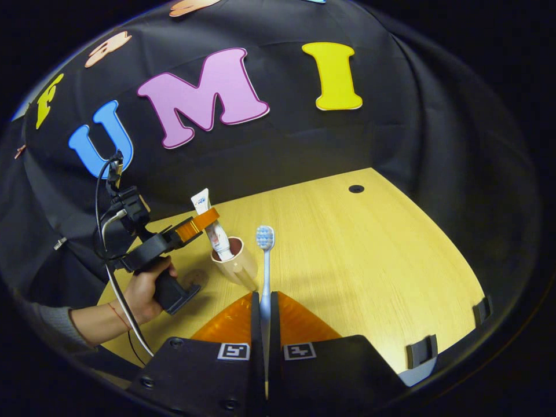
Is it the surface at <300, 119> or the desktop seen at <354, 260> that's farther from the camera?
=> surface at <300, 119>
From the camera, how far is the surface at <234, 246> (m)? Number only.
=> 0.399
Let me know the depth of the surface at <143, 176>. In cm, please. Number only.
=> 57.6
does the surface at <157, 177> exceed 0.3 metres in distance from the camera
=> yep
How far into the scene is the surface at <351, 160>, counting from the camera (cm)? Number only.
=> 63.4
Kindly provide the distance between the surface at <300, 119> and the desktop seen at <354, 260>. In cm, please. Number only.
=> 47.4
